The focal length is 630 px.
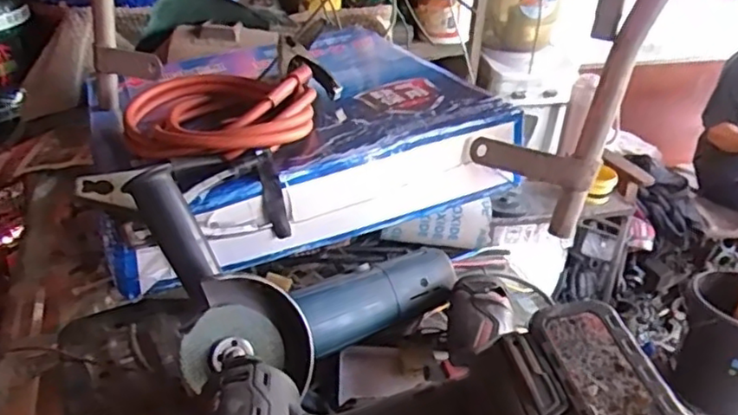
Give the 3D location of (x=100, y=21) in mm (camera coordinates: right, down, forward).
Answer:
(-300, -208, 697)

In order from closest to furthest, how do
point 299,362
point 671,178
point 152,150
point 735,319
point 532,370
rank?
point 532,370, point 299,362, point 152,150, point 735,319, point 671,178

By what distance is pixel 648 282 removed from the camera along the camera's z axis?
7.402 feet

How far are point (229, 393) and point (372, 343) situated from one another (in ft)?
0.678

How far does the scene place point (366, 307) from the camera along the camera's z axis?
0.539 m

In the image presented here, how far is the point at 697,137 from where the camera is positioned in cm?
242.2

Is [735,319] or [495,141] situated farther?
[735,319]

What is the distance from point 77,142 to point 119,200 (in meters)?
0.487

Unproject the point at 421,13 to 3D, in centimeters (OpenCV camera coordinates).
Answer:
(13.6, -51.0, 169.2)

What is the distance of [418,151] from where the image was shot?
604mm

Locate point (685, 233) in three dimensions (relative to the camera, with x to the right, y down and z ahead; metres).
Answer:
(1.045, 0.088, 2.149)

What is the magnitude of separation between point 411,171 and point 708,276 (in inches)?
68.94

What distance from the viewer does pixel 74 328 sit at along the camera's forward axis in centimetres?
56.4

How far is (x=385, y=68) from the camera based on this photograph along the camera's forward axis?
2.694 feet

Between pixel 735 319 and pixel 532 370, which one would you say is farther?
pixel 735 319

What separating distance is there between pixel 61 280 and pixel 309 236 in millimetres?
280

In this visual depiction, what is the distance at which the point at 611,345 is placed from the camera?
0.348 m

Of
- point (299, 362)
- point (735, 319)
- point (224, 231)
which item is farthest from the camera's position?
point (735, 319)

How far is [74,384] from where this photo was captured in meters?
0.508

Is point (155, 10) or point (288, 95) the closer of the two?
point (288, 95)

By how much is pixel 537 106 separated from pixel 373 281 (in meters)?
1.476

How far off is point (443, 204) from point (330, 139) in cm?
13.2

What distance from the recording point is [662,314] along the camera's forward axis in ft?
7.386
